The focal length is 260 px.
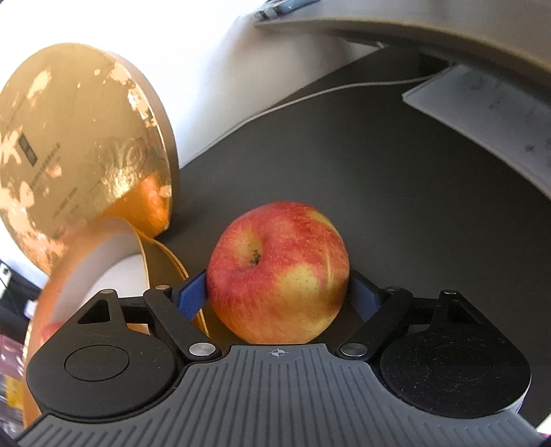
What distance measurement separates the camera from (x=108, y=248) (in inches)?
10.42

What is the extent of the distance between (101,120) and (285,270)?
26.2 cm

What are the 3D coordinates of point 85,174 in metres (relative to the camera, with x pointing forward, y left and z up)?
(0.238, 0.235, 0.052)

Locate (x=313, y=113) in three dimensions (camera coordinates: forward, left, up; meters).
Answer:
(0.311, -0.041, 0.136)

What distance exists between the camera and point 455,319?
2.93 inches

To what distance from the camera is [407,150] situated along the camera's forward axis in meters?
0.21

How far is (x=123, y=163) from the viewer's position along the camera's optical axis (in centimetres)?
24.3

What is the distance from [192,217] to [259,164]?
102 millimetres

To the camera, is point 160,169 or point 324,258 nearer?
point 324,258

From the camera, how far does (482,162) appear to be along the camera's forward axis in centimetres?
16.3

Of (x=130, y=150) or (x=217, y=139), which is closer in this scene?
(x=130, y=150)

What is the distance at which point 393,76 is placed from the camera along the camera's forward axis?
0.940ft

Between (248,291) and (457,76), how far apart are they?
32.9cm

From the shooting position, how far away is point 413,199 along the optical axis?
0.582 ft

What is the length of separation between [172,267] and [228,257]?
0.268ft

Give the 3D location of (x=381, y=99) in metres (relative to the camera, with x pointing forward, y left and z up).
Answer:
(0.267, -0.119, 0.141)

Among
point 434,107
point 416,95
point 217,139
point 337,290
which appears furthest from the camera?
point 217,139

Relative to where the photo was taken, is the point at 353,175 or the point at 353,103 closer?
the point at 353,175

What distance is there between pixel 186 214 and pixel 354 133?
0.712ft

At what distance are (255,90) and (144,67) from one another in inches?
6.72

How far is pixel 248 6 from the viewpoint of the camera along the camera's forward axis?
263mm

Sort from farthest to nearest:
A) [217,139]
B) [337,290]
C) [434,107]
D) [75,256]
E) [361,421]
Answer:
[217,139], [75,256], [434,107], [337,290], [361,421]

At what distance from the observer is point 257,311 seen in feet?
0.32
